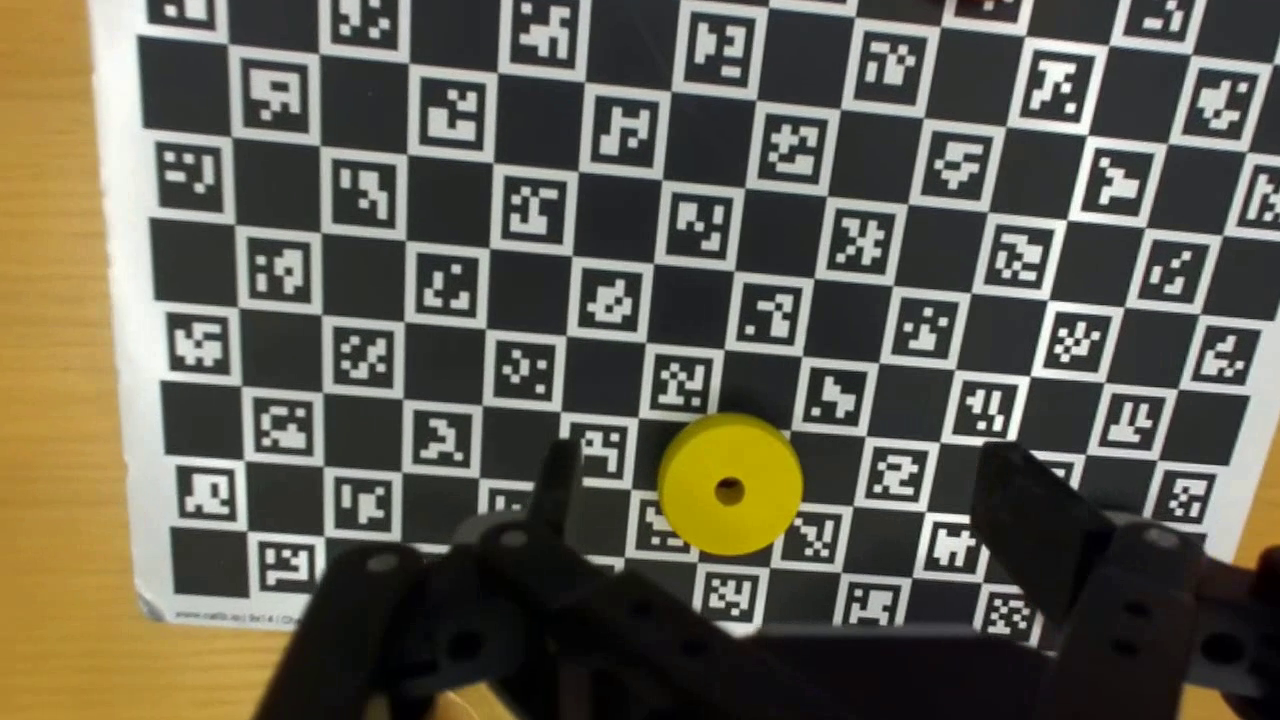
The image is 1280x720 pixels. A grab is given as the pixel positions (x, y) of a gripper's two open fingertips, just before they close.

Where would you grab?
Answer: [[621, 512], [833, 440]]

